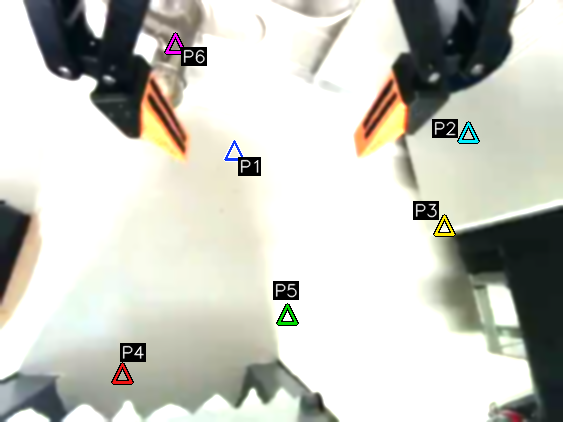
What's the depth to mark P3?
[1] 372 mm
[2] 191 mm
1
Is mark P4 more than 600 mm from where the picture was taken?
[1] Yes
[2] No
2
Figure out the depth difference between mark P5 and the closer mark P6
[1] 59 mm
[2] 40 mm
1
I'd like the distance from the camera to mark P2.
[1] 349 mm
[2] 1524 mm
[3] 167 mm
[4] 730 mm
1
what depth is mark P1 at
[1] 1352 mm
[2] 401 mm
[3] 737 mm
2
